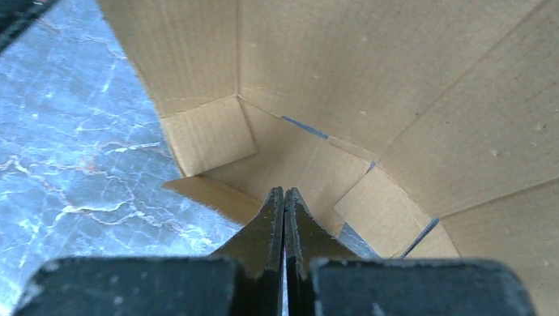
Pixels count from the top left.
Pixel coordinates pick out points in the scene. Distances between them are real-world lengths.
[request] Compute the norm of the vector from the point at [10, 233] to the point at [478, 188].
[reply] 25.1 cm
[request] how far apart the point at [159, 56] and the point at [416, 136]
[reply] 11.9 cm
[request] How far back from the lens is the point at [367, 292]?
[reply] 3.2 cm
